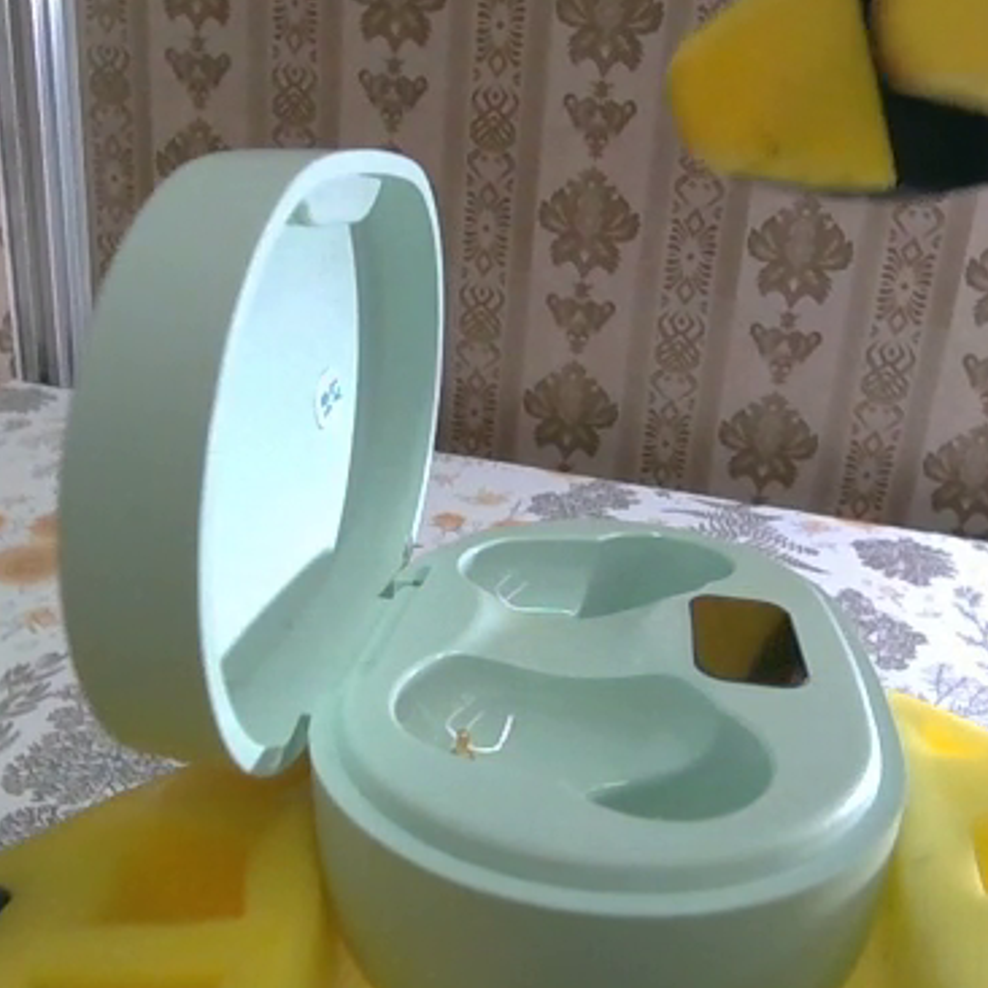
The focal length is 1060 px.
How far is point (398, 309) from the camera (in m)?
0.100
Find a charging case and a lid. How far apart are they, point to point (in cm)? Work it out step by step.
Charging case: pixel (606, 778), depth ≈ 6.9 cm
Lid: pixel (252, 414), depth ≈ 7.5 cm
Difference in the image plane ≈ 3.5 cm
Depth difference = 7.5 - 6.9 = 0.6 cm
Distance = √(difference in the image plane² + depth difference²) = √(3.5² + 0.6²) = 3.6 cm
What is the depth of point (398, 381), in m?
0.101
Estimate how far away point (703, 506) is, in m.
0.678
